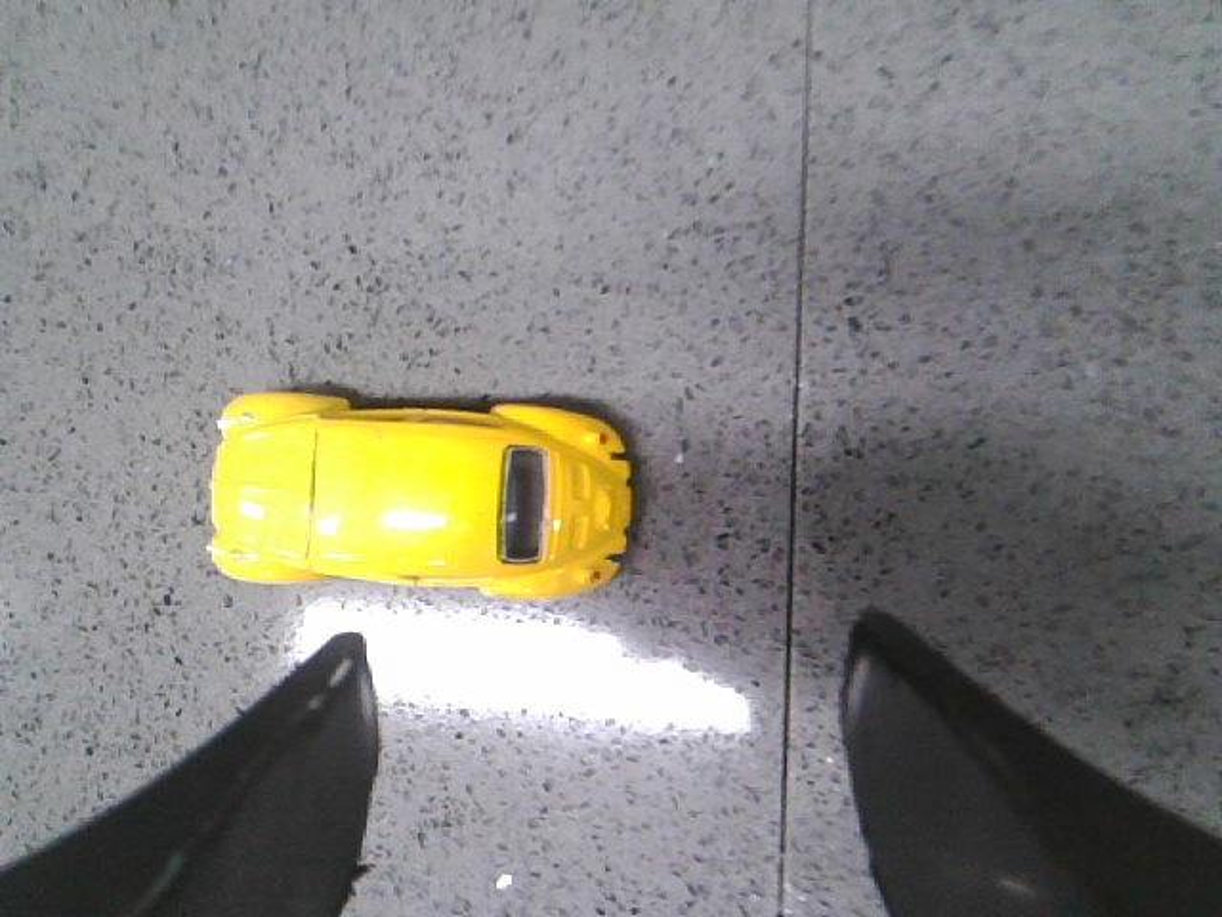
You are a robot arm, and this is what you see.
Question: How long would the yellow beetle be if I held it up to a ruler?
a) 3.7 cm
b) 6.2 cm
c) 17.1 cm
d) 10.3 cm
Answer: d) 10.3 cm

Question: In the real world, how wide is the yellow beetle?
a) 2.0 cm
b) 4.1 cm
c) 1.0 cm
d) 0.5 cm
Answer: b) 4.1 cm

